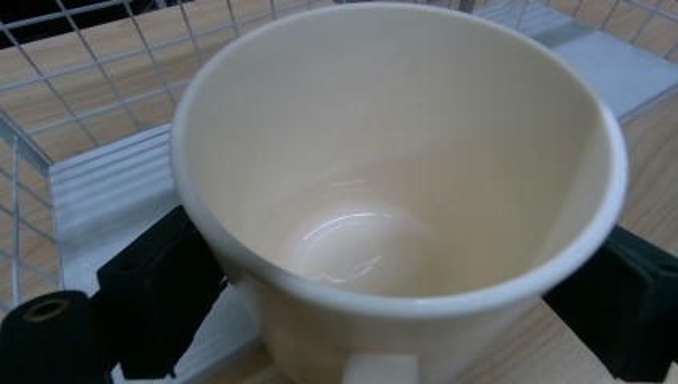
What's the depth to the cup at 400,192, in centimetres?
13.5 centimetres

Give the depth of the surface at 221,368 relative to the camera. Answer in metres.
0.145 metres

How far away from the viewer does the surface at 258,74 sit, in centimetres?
8.7 centimetres

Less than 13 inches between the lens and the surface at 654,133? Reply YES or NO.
YES

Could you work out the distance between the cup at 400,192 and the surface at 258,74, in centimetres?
7.2 centimetres

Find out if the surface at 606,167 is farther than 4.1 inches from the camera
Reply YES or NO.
NO

